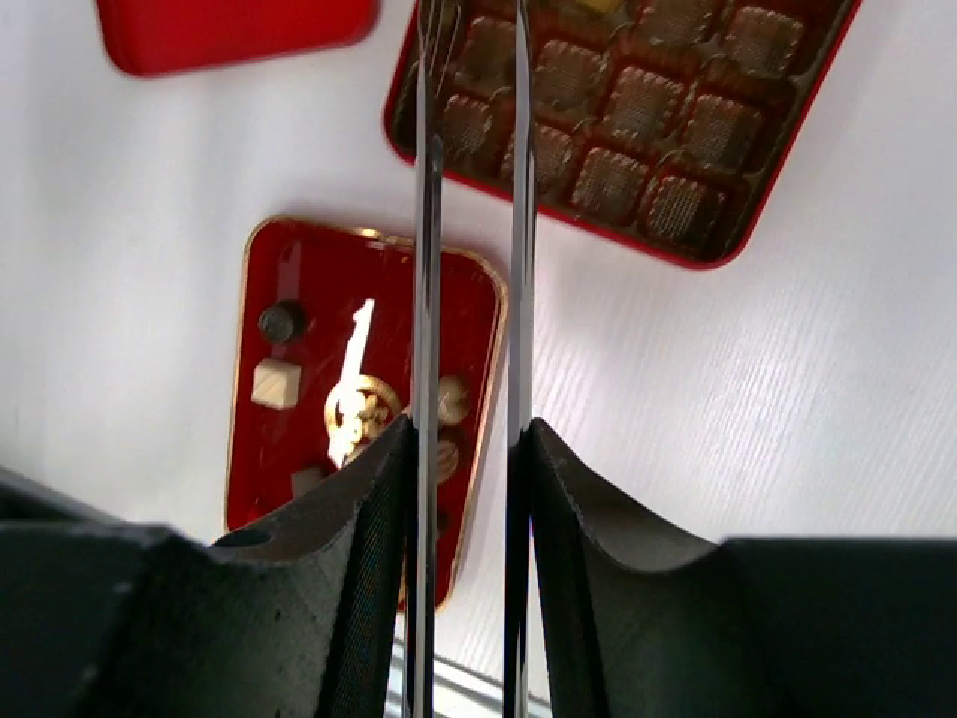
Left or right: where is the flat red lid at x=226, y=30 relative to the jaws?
Left

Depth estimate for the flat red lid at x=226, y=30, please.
34.8 cm

